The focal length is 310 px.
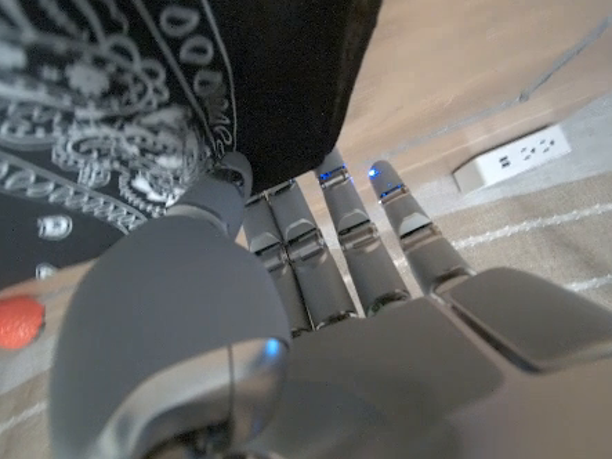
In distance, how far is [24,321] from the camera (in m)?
0.253

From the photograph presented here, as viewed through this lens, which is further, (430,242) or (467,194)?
(467,194)

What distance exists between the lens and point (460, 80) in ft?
0.734

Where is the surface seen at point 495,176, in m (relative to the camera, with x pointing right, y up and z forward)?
(0.304, 0.078, 0.531)

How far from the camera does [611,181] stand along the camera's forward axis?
567mm

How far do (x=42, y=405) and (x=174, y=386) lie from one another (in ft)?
2.542

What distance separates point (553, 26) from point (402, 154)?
15.3cm

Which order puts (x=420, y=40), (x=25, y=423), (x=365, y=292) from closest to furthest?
(x=365, y=292) → (x=420, y=40) → (x=25, y=423)

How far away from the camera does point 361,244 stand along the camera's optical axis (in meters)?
0.131

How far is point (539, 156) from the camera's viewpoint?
0.536 meters

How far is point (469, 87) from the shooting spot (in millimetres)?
240

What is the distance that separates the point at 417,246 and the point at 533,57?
20.1 cm

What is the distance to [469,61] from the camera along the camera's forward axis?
7.87 inches

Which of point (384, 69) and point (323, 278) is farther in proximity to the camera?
point (384, 69)

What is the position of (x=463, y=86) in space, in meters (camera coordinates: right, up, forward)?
(0.111, 0.093, 0.233)

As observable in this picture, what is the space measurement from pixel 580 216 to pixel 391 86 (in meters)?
0.558

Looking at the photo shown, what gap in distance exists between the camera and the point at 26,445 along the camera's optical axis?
0.544 m

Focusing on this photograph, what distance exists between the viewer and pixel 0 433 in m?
0.551

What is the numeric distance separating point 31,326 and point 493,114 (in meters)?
0.493

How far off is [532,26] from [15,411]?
91.0 cm

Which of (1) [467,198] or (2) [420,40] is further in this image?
(1) [467,198]

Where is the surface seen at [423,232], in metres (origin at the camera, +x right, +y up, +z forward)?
(0.045, -0.002, 0.124)

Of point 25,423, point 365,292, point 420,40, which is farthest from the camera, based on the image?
point 25,423
